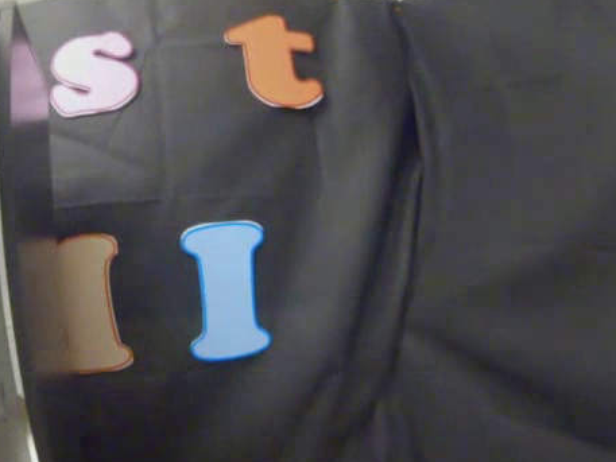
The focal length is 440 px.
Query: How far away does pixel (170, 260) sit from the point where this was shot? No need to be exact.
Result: 0.84 metres
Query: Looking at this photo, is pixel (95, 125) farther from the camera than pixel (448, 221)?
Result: No
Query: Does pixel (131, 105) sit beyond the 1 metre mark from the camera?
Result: No
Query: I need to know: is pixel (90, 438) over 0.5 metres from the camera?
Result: Yes
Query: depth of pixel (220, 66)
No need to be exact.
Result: 0.88 metres
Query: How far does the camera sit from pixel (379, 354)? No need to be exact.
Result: 0.99 metres
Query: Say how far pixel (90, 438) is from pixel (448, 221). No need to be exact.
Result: 0.95 metres
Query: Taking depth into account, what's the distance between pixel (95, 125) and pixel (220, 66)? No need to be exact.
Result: 0.30 metres
